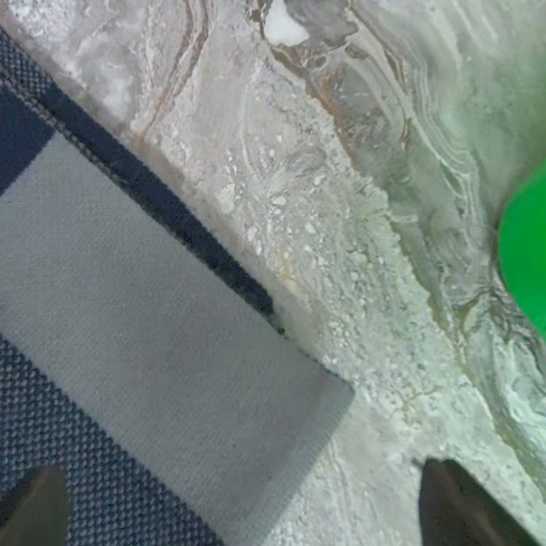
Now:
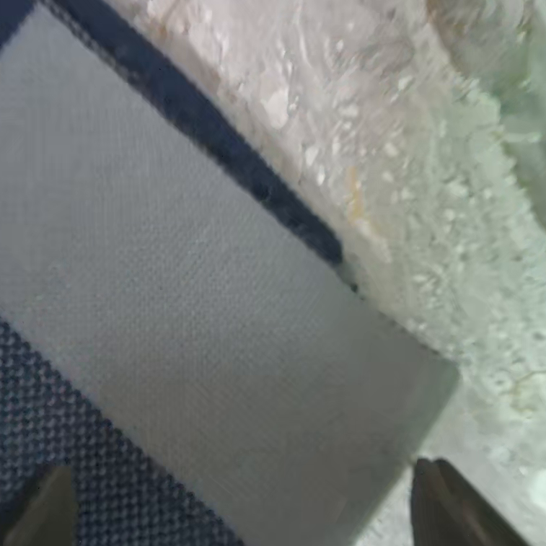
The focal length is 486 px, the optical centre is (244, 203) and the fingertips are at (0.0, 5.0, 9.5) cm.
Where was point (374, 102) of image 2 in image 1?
[297, 193]
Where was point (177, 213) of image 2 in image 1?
[154, 279]
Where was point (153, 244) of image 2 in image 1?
[137, 302]
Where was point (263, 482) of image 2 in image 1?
[215, 473]
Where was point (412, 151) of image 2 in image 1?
[325, 230]
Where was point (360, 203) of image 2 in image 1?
[288, 268]
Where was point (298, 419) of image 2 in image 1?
[240, 427]
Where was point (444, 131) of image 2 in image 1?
[348, 215]
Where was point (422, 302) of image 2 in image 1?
[334, 342]
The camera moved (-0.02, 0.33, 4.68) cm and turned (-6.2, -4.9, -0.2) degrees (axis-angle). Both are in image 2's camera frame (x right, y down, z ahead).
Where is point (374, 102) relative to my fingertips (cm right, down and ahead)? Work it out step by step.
Same point in image 1: (297, 193)
Lens distortion: small, but non-square pixels can throw off triangulation
Depth by eye ≈ 13.9 cm
Right of the camera ≈ 3.7 cm
Down from the camera ≈ -2.7 cm
Offset = (right, down, depth) - fingertips = (3.7, -2.7, 13.9) - (0.0, 5.0, 9.5) = (3.7, -7.7, 4.4) cm
Would closing now pinch that exact spot? no
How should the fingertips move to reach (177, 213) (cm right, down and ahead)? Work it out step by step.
Same point in image 1: (154, 279)
Lens distortion: small
With the camera's turn undone = (154, 279) rotated by (6.2, 4.9, 0.2) degrees = (197, 225)
Shift in x = 197 - 177 = 20 px
Pixels from centre = 197 - 244 = -47 px
Depth = (focal length * move right - pixels from centre * move ahead) / shift = (486 * (-0.02) - (-47) * 4.68) / 20 = (-9.72 - (-219.96)) / 20 = 210.24 / 20 = 10.5 cm
Right of the camera = (x - centre x) * depth / focal length = (177 - 244) * 10.5 / 486 = -1.4 cm
Down from the camera = (y - centre y) * depth / focal length = (213 - 203) * 10.5 / 486 = 0.2 cm
Offset = (right, down, depth) - fingertips = (-1.4, 0.2, 10.5) - (0.0, 5.0, 9.5) = (-1.4, -4.8, 1.0) cm
Would closing now pinch that exact spot? no
